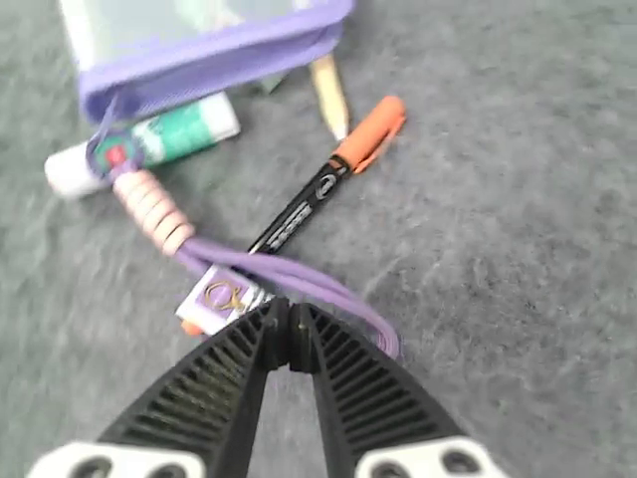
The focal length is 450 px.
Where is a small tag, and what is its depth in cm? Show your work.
Position in the image: (224, 294)
Opposite edges: (203, 331), (245, 276)
Size in pixels = sqrt((245 - 203)^2 + (331 - 276)^2) = 69 px
True size: about 2.7 cm
Distance = focal length * true size / size in pixels = 450 * 2.7 / 69 = 17.6 cm
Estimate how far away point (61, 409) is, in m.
0.183
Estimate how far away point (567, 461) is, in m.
0.184
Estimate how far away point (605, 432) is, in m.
0.187
